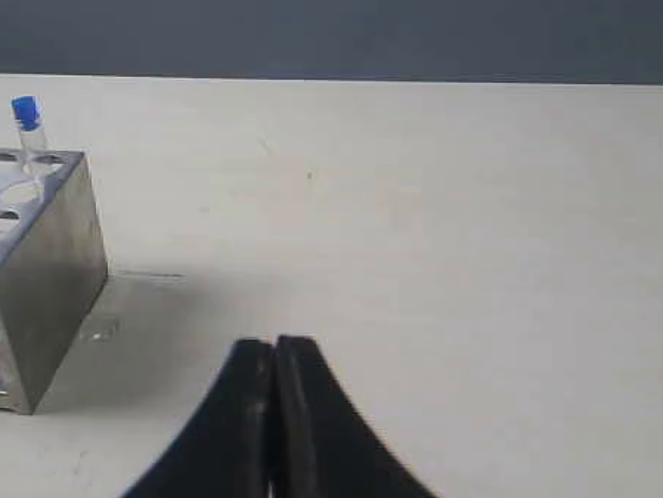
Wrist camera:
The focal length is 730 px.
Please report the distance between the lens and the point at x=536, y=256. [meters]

Roughly 0.451 meters from the viewpoint.

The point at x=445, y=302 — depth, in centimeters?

Somewhere near 41.7 centimeters.

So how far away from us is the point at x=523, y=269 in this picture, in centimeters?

Roughly 44.1 centimeters from the viewpoint.

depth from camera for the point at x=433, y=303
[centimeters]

Estimated at 41.5 centimeters.

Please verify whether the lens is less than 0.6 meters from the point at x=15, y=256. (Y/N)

Y

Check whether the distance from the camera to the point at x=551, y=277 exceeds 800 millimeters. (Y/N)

N

